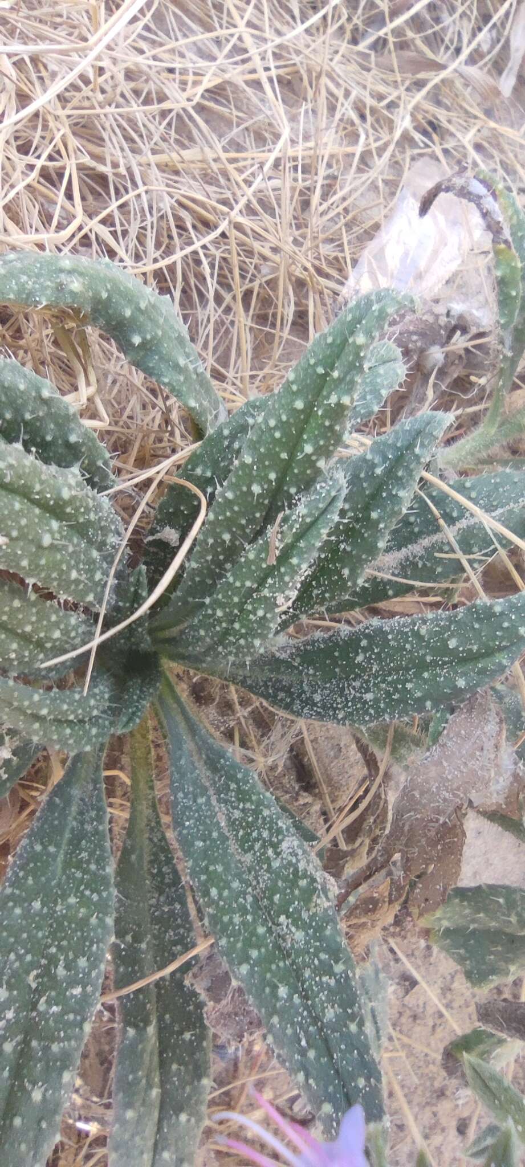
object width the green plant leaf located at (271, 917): 29mm
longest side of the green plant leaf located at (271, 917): 116mm
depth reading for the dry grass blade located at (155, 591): 221mm
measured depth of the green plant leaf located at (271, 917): 214mm
